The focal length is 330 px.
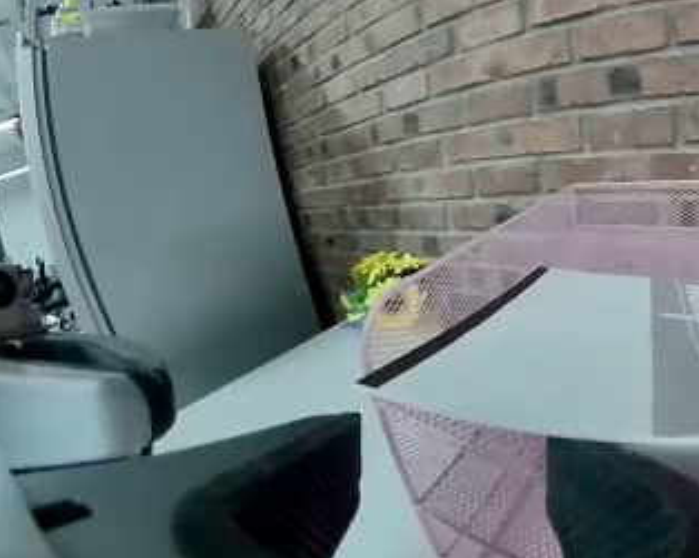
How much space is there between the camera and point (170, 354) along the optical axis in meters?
0.762

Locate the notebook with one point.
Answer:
[680, 347]

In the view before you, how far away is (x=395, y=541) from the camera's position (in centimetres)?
29.9

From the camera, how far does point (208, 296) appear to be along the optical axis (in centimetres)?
80.2

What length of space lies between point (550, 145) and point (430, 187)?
0.237 metres

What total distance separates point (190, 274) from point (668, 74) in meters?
0.917

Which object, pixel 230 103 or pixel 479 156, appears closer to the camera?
pixel 479 156

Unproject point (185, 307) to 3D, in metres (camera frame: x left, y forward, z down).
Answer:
(0.372, 0.774, 0.066)

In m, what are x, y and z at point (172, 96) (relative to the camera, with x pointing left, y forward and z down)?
(0.410, 0.687, -0.385)

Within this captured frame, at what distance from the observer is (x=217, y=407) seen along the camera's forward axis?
620 millimetres

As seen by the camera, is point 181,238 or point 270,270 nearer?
point 181,238

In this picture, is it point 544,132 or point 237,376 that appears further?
point 237,376

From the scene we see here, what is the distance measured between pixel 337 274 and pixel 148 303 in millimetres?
466

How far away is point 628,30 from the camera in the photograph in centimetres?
23.4

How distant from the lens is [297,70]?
0.764 meters

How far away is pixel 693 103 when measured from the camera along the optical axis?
210 mm

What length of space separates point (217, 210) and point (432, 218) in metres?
0.501

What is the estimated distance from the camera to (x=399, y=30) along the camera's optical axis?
19.41 inches
